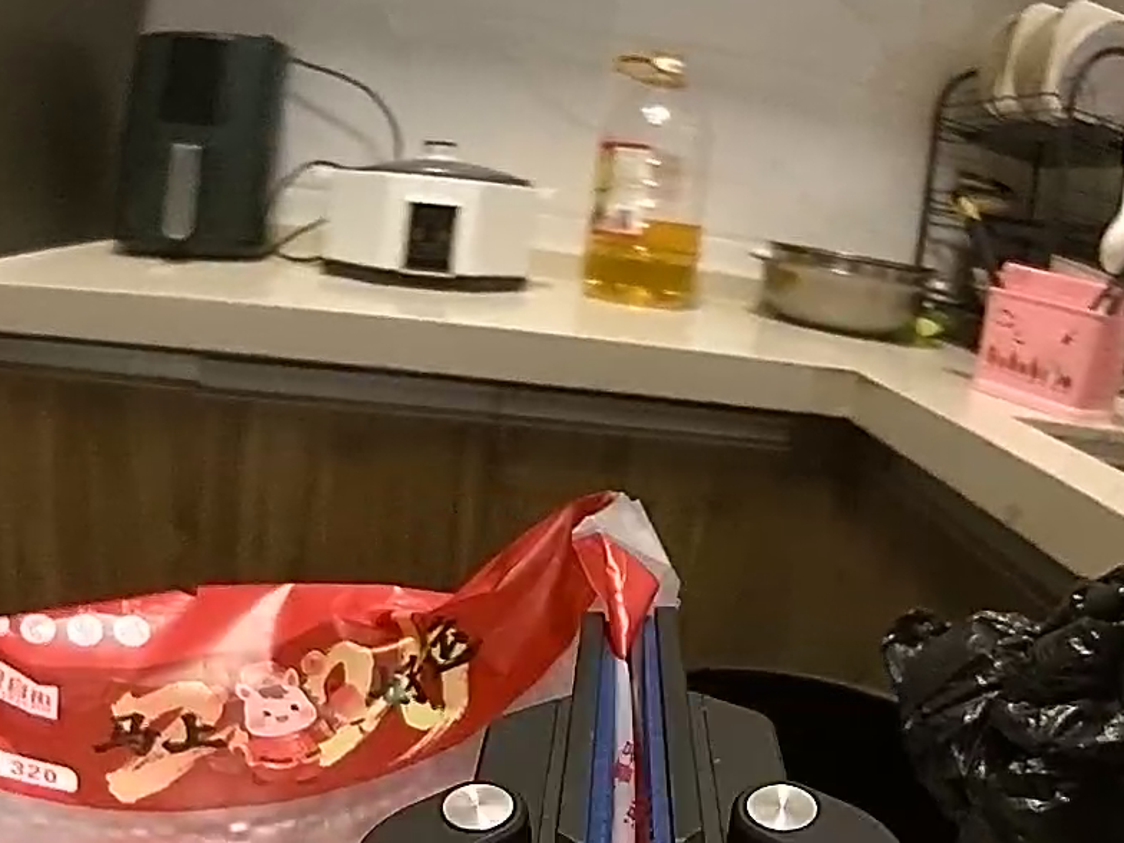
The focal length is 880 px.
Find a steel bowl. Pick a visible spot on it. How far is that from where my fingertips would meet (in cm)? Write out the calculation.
Where the fingertips would meet: at (629, 653), depth ~ 13.1 cm
Steel bowl: at (839, 286), depth ~ 115.0 cm
Forward = object depth - fingertip depth = 115.0 - 13.1 = 101.9 cm
Right of the fingertips ~ 28.1 cm
Down from the fingertips ~ -22.3 cm
Distance = sqrt(forward**2 + right**2 + down**2) = sqrt(101.9**2 + 28.1**2 + (-22.3)**2) = 108.0 cm
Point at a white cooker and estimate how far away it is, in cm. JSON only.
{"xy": [435, 218], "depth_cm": 96.4}
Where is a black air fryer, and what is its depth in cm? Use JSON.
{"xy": [205, 144], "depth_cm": 96.1}
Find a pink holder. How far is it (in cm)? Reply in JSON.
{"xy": [1051, 360], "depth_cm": 77.7}
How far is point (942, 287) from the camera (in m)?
1.184
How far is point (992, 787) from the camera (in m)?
0.161
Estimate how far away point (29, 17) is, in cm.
77.2
